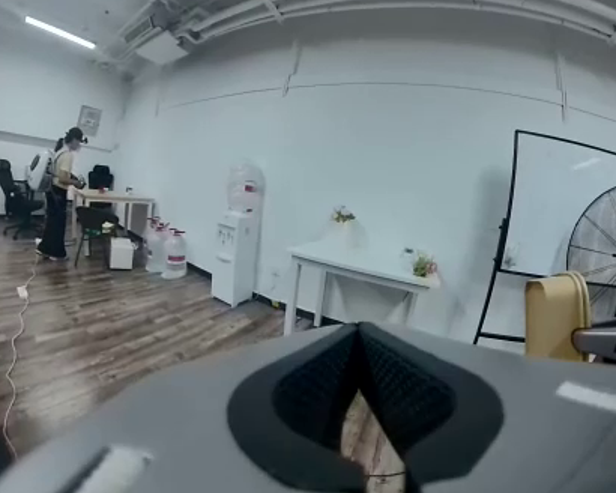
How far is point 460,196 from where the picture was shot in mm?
1379

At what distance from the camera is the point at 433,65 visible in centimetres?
130.9

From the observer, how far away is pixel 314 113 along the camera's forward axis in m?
1.845

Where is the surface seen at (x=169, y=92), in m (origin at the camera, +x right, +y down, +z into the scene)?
(-2.322, -2.295, 2.932)

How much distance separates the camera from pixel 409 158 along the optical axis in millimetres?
1517

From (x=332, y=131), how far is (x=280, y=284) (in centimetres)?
148.7

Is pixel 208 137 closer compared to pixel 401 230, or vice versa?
pixel 401 230

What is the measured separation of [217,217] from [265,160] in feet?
2.834

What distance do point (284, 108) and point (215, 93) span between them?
1.167 metres

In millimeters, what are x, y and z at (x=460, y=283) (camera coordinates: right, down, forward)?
(1128, 313, 1457)

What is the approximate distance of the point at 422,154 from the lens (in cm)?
146.4

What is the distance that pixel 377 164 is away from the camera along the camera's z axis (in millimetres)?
1638

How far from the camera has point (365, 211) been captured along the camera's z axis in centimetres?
173.2

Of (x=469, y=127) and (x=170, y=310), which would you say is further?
(x=170, y=310)

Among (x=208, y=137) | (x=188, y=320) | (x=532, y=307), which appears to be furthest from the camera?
(x=208, y=137)

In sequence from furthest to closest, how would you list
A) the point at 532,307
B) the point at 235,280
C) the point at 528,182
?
1. the point at 235,280
2. the point at 528,182
3. the point at 532,307

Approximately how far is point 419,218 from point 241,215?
152.9 cm

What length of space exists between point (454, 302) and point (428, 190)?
90.6 centimetres

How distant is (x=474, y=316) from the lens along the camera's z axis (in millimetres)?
1432

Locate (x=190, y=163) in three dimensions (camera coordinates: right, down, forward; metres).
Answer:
(-1.523, -0.999, 2.680)

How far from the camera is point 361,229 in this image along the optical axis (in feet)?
5.803

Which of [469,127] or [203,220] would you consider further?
[203,220]

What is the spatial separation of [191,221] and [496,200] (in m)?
3.164
